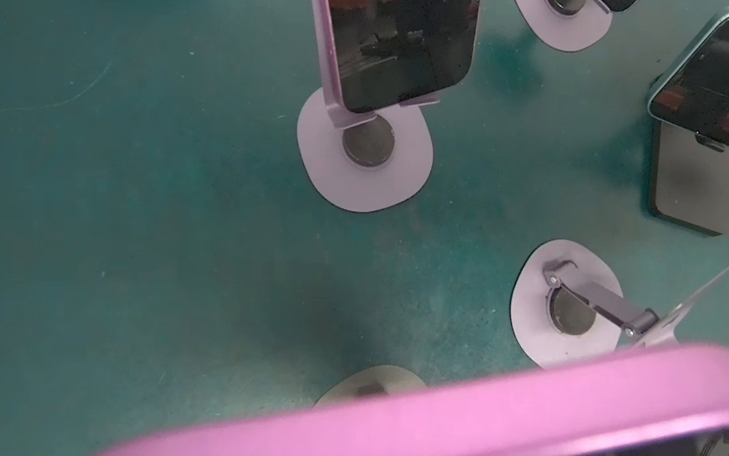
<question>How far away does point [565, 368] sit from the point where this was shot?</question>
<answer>1.5 inches</answer>
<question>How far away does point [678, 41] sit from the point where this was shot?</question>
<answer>12.7 inches</answer>
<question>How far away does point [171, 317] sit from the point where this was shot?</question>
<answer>9.8 inches</answer>
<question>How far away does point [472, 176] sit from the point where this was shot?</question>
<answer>11.1 inches</answer>
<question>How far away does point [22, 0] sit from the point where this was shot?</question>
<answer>10.5 inches</answer>
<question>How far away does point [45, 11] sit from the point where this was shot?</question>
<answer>10.6 inches</answer>
